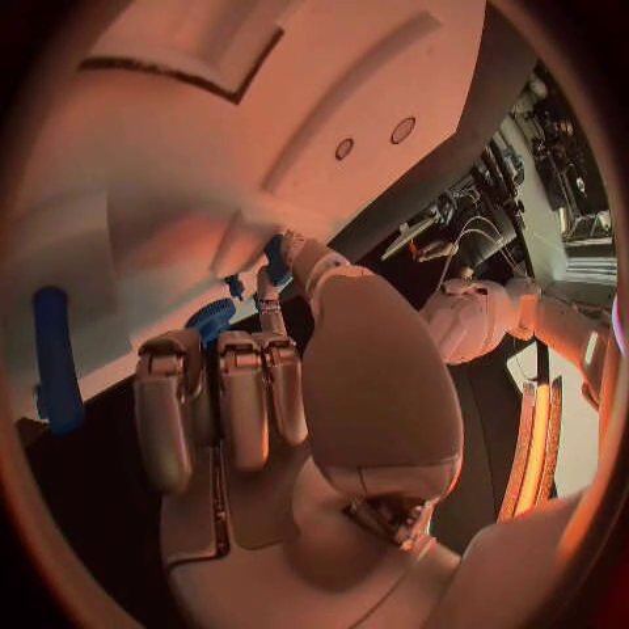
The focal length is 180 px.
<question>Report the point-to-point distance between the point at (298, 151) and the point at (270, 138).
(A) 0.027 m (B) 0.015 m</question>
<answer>(B)</answer>
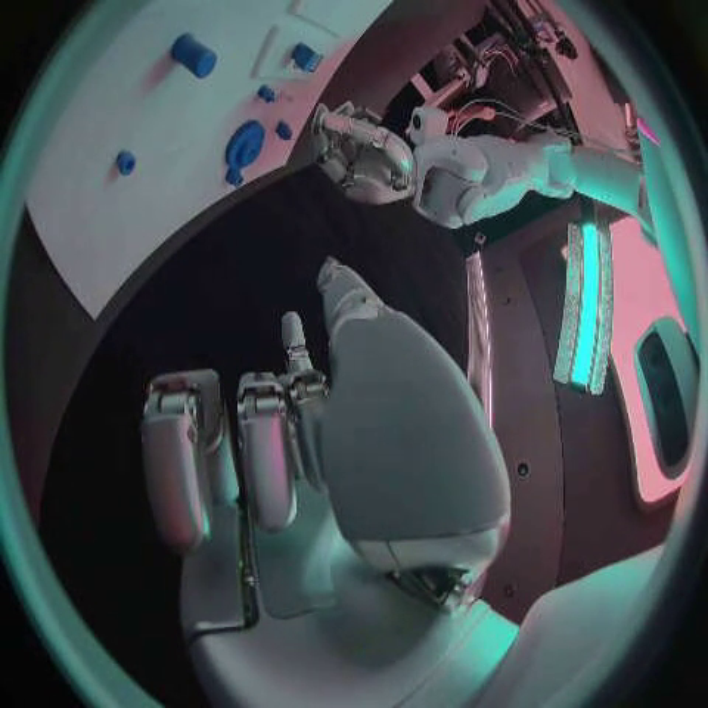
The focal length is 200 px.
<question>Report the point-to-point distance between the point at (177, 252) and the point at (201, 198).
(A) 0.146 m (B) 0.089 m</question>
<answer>(B)</answer>
